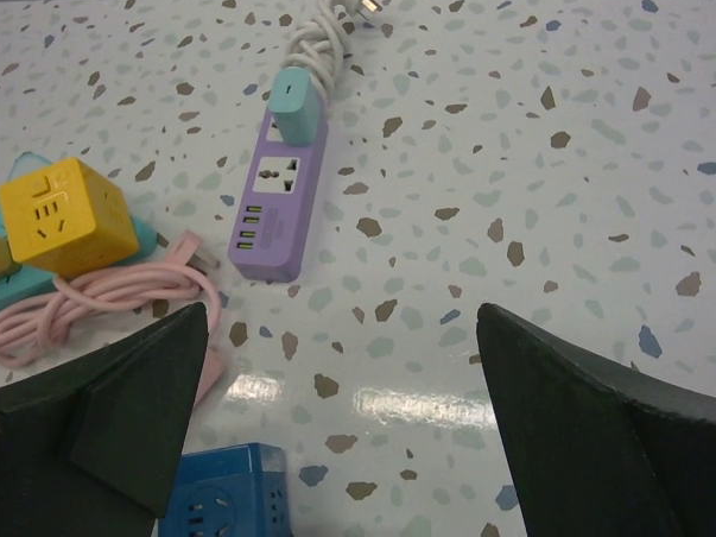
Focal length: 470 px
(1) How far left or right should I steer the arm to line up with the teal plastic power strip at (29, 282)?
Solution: left by 0.246m
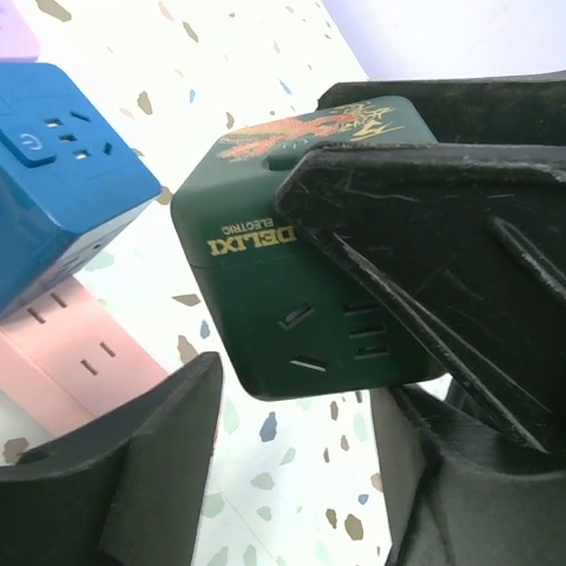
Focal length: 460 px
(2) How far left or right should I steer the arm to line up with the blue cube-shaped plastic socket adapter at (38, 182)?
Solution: left by 0.075m
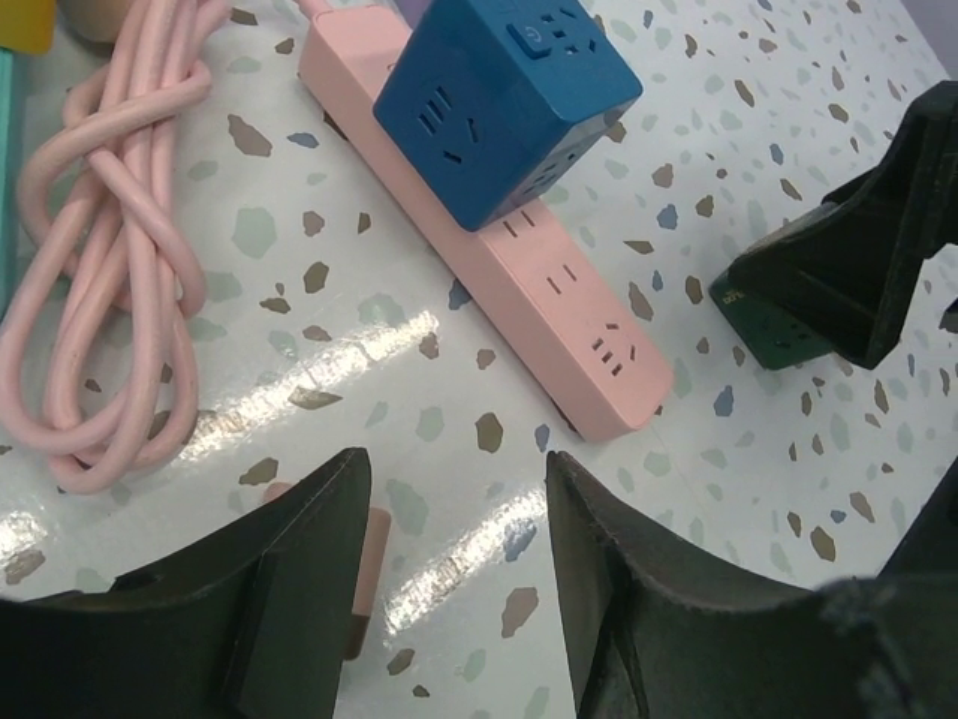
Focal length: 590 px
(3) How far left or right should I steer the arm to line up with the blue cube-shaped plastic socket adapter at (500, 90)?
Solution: right by 0.013m
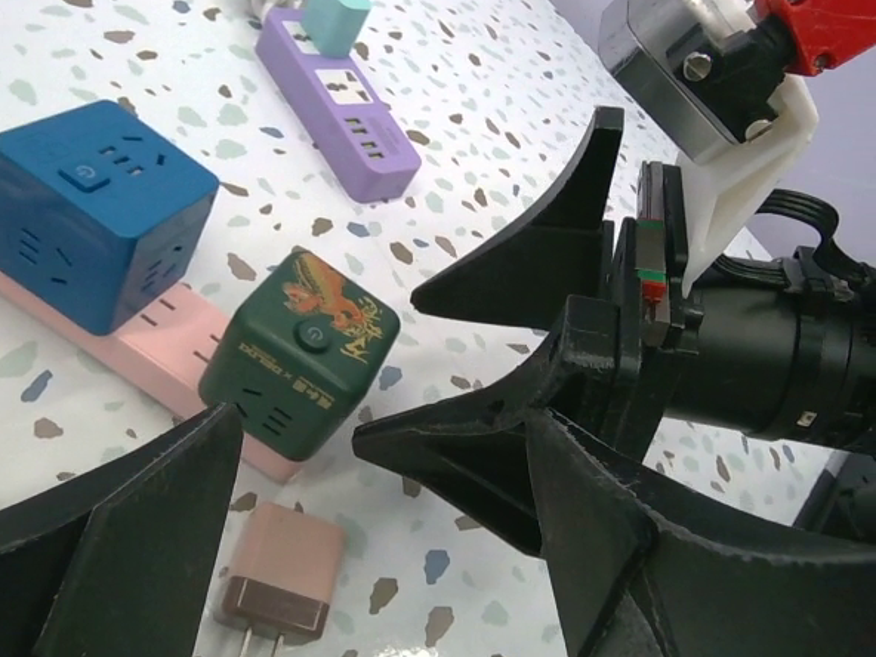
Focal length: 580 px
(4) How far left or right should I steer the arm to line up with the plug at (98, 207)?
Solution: left by 0.099m
